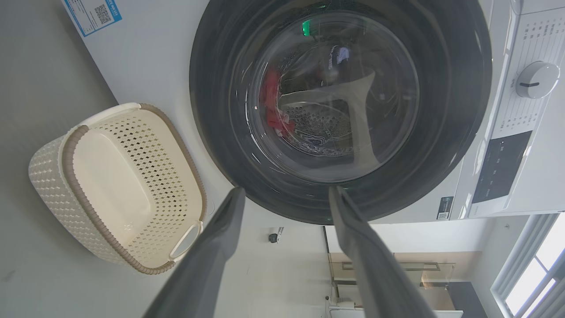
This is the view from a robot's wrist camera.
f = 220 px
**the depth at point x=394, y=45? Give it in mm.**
331 millimetres from the camera.

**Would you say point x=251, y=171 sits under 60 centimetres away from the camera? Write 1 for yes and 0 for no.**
1

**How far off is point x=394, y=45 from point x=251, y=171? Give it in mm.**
roughly 335 millimetres

